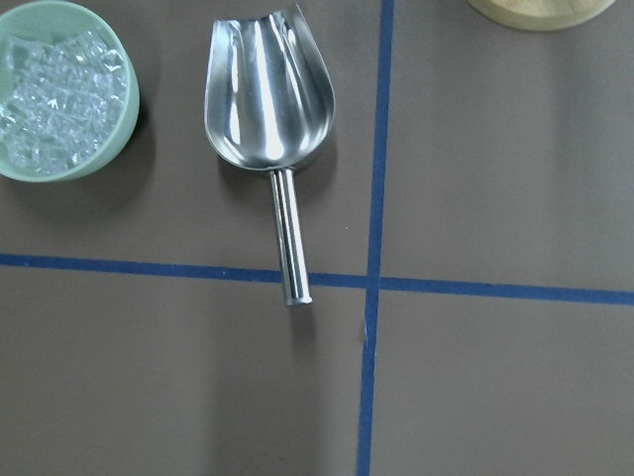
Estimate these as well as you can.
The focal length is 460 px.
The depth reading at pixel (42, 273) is 38.1 centimeters.
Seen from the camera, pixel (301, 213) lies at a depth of 36.5 centimeters.
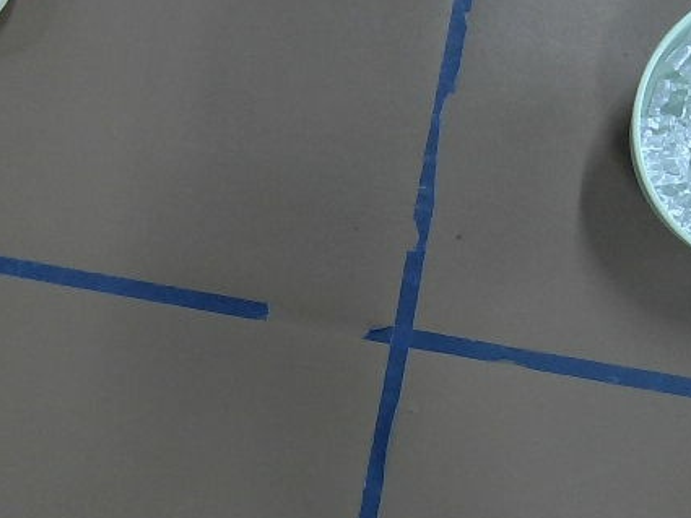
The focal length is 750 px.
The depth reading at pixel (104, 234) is 41.4 centimeters.
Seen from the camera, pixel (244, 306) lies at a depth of 40.5 centimeters.
